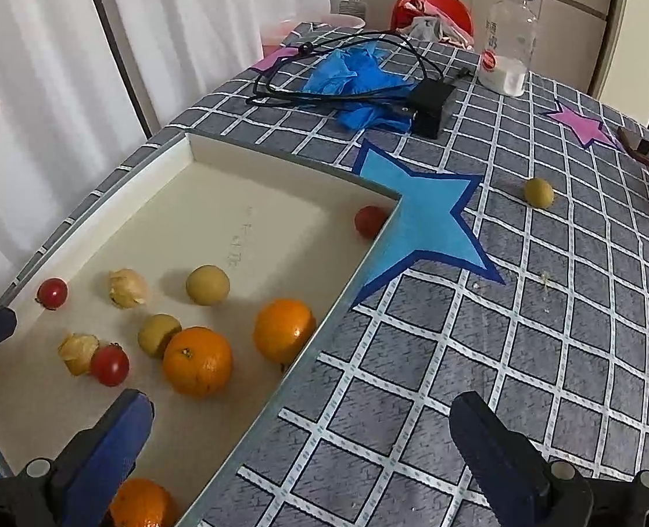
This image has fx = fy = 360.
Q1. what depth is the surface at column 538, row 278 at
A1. 0.229 m.

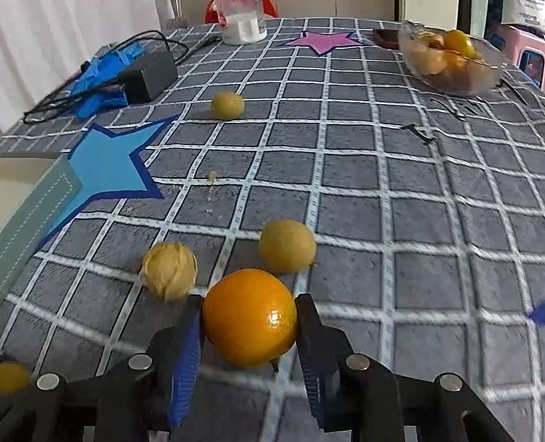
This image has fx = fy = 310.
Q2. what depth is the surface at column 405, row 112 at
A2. 0.242 m.

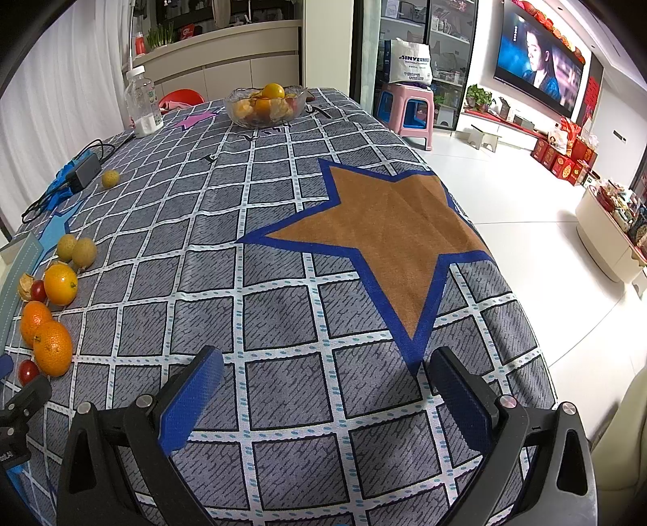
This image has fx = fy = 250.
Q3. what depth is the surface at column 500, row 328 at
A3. 0.112 m.

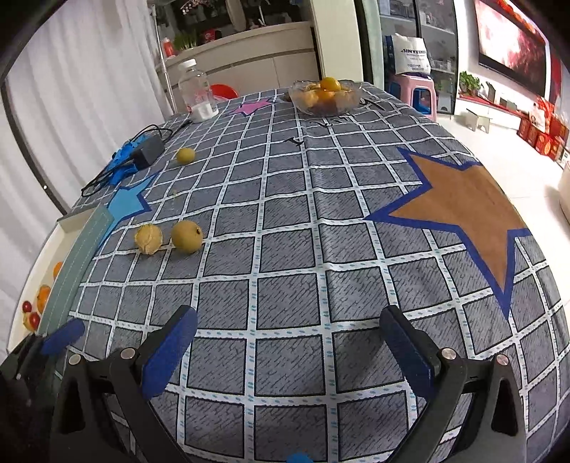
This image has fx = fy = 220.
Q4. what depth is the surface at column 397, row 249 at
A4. 0.137 m.

